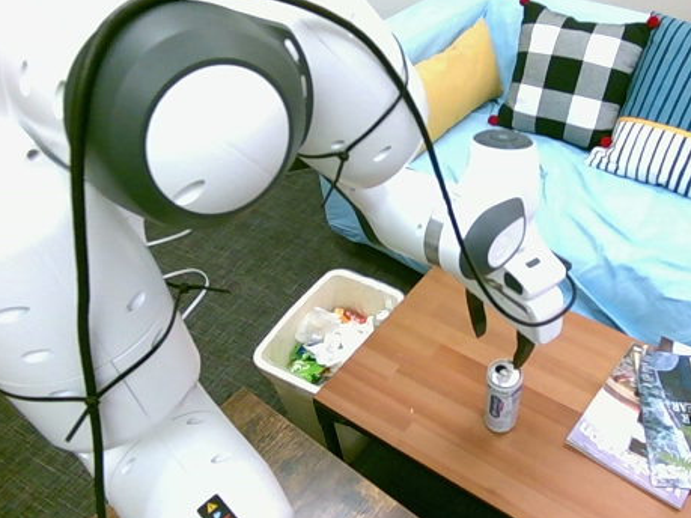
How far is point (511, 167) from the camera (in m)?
0.645
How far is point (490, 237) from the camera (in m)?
0.619
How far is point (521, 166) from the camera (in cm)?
65.2
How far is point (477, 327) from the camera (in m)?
0.909
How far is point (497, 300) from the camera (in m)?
0.807
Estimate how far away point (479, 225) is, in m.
0.615
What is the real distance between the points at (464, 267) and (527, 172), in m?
0.131
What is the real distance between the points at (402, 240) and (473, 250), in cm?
8.9
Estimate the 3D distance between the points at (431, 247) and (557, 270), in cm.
17.7
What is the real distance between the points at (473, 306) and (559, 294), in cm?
17.9
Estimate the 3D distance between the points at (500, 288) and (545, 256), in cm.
8.2
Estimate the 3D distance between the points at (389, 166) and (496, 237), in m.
0.204
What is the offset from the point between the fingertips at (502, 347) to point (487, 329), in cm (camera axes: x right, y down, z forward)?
-2.0, -2.6, 2.4
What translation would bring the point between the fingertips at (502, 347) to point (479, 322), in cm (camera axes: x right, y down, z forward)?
-3.3, -3.6, 0.4
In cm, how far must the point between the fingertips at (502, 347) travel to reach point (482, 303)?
7.5
